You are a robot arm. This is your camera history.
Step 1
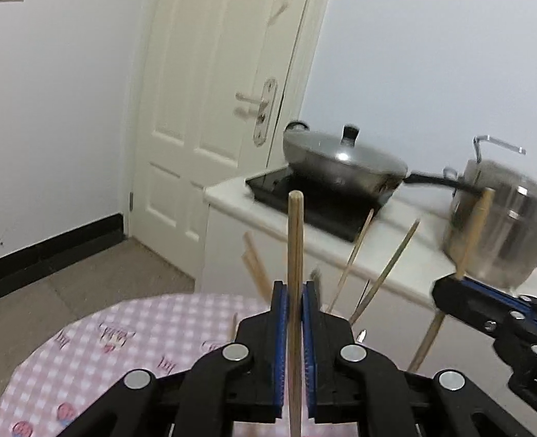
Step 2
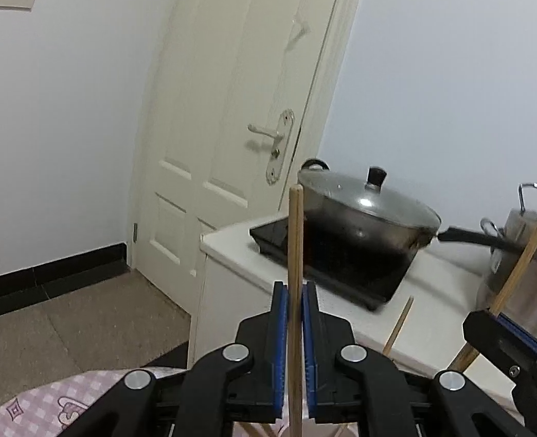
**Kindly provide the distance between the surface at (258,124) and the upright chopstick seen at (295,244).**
Just about 39.6 in.

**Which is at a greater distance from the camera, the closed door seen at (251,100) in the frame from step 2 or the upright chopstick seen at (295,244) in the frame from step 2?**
The closed door is farther.

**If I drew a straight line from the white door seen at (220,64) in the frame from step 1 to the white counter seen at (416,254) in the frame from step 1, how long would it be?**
Roughly 39.7 in in a straight line.

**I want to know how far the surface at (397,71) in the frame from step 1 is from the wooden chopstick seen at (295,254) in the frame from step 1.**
Estimated: 36.9 in.

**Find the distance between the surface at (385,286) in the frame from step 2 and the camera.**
Close to 19.7 in.

